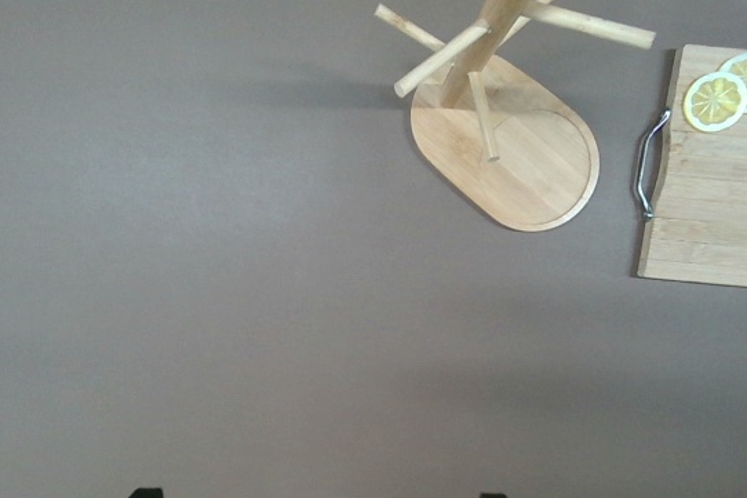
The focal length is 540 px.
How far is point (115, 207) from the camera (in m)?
0.598
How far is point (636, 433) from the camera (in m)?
0.623
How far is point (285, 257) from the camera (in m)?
0.602
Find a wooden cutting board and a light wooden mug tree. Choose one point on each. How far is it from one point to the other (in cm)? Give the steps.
Wooden cutting board: at (720, 180), depth ≈ 56.0 cm
Light wooden mug tree: at (531, 141), depth ≈ 56.9 cm
Offset in the image plane ≈ 20.3 cm
Depth offset = 56.9 − 56.0 = 0.9 cm
Total distance = √(offset in the image plane² + depth offset²) = √(20.3² + 0.9²) = 20.3 cm
